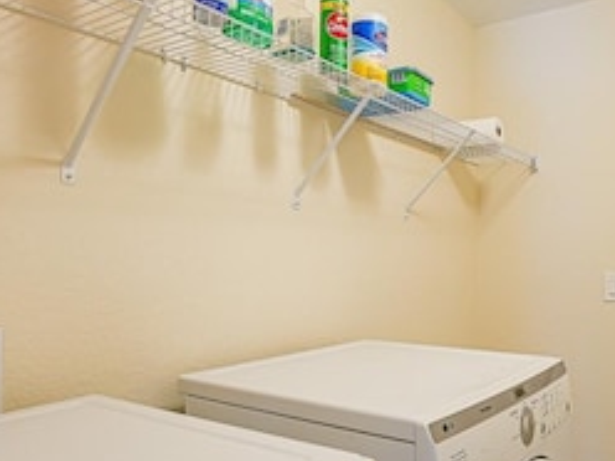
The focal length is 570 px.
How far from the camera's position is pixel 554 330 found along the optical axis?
2360 mm

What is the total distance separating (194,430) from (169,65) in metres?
0.85

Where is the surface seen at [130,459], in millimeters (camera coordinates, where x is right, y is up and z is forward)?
(-228, -317, 827)

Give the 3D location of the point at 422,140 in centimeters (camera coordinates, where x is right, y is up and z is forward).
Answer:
(47, 35, 220)

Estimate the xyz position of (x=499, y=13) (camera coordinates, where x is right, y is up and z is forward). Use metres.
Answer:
(0.90, 0.98, 2.55)

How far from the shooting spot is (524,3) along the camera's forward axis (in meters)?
2.44

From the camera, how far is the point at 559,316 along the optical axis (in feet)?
7.71

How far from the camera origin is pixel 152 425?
0.98 meters

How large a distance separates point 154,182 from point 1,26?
1.27 ft

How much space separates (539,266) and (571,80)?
84cm

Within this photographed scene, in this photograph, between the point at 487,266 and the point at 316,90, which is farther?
the point at 487,266

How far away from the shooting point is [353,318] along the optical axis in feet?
6.19

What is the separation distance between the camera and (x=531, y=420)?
1102 mm

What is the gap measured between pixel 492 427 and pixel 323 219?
0.95 meters

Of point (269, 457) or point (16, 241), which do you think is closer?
point (269, 457)

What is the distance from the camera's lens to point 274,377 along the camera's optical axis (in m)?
1.27

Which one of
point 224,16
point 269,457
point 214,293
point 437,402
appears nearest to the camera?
point 269,457

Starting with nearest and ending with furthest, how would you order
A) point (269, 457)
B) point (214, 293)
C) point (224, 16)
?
point (269, 457)
point (224, 16)
point (214, 293)

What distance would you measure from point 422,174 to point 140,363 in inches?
52.0

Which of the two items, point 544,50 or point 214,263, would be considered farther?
point 544,50

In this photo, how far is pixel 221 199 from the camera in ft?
5.01

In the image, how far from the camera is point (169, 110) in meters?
1.43

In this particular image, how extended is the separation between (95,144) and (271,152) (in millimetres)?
483
